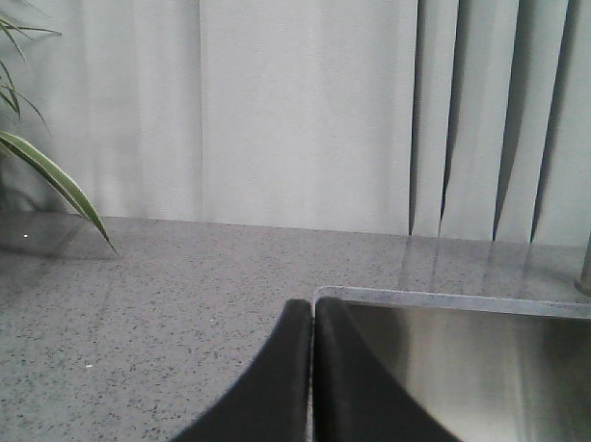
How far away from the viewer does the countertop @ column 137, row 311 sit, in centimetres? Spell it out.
Forty centimetres.

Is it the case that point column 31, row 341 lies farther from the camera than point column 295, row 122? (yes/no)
No.

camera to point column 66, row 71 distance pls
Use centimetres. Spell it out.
Sixty centimetres.

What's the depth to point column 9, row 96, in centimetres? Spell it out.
Sixty centimetres.

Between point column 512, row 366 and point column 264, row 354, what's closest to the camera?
Point column 264, row 354.

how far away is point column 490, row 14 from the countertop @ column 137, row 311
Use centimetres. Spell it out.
Forty-nine centimetres.

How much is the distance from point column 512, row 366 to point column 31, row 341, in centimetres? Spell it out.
Forty-three centimetres.

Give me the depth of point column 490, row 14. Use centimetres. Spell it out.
Fifty-four centimetres.

